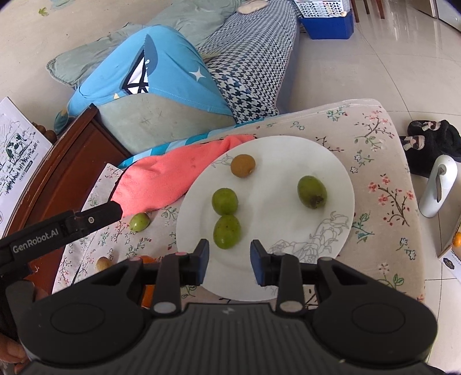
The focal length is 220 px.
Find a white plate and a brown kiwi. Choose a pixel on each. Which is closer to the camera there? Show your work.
White plate: pixel (271, 214), depth ≈ 22.6 cm
Brown kiwi: pixel (242, 166), depth ≈ 26.3 cm
Compare the depths: 22.6 < 26.3
Closer to the camera: white plate
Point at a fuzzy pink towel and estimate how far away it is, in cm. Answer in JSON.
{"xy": [154, 183], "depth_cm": 33.0}
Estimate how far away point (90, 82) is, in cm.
36.5
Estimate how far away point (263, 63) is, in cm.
58.0
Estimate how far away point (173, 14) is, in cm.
86.3
